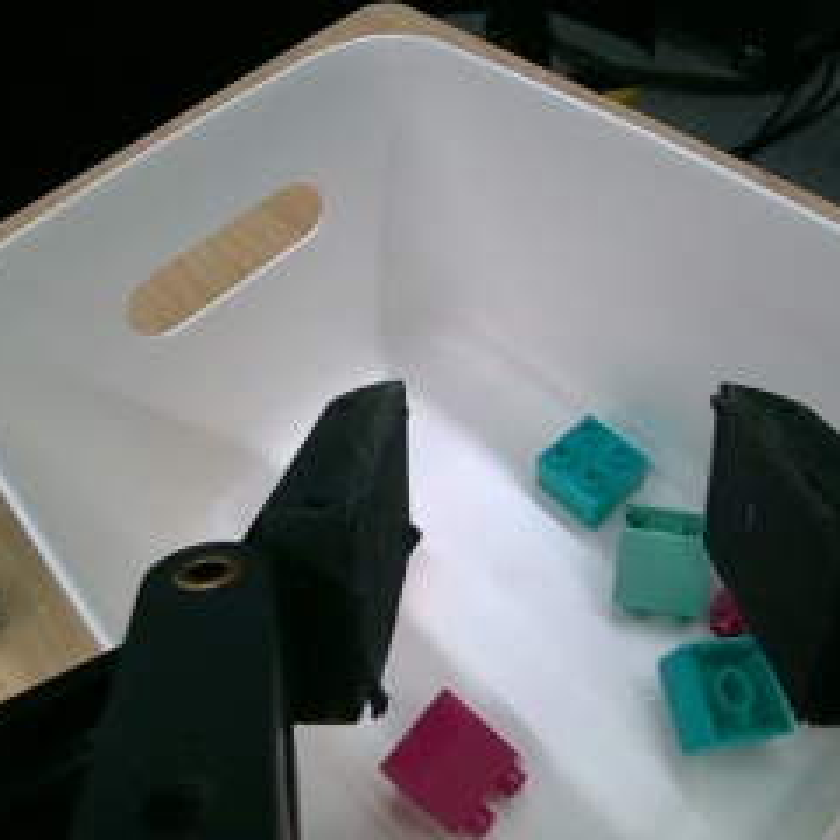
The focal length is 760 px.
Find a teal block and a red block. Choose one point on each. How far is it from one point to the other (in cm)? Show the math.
Teal block: pixel (726, 694), depth ≈ 23.8 cm
Red block: pixel (453, 761), depth ≈ 23.8 cm
Offset across the image ≈ 8.8 cm
Depth offset = 23.8 - 23.8 = 0.0 cm
Total distance = √(offset across the image² + depth offset²) = √(8.8² + 0.0²) = 8.8 cm
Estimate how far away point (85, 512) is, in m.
0.213
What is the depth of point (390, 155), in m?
0.291
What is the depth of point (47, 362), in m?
0.240
